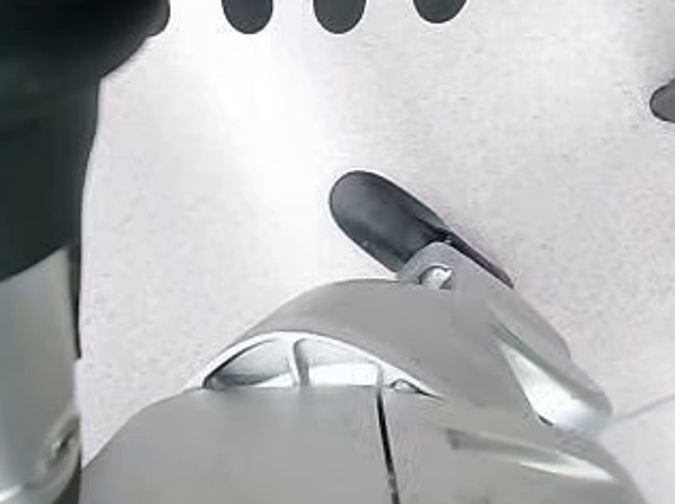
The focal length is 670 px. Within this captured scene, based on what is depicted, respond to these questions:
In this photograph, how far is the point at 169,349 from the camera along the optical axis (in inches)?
23.56

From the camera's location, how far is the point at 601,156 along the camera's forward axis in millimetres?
633

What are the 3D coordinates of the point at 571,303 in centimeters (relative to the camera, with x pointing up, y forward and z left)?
(-4.3, 63.5, -20.4)

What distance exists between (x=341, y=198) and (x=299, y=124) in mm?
82

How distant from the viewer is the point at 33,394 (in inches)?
2.85

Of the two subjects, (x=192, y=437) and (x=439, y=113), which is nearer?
(x=192, y=437)

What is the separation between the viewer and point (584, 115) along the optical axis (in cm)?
63.2

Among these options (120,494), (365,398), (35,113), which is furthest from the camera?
(365,398)

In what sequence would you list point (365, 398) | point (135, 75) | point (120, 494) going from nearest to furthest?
point (120, 494)
point (365, 398)
point (135, 75)

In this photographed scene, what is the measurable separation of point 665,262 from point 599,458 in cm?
55.8

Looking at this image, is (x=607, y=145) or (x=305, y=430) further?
(x=607, y=145)

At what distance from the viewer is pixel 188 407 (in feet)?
0.422

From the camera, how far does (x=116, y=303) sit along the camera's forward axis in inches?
23.35

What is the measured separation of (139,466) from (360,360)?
6.5 cm

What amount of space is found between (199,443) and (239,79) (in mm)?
532

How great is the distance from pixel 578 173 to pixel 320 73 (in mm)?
248

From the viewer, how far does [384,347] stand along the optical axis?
6.72 inches

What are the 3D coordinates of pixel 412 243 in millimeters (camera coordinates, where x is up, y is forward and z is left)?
(8, 571, -60)

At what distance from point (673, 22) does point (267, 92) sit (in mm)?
372

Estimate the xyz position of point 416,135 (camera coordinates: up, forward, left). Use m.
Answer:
(0.108, 0.623, -0.071)

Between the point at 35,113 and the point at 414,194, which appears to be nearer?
the point at 35,113

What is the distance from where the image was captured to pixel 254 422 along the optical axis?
0.127m

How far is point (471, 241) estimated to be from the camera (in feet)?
2.058
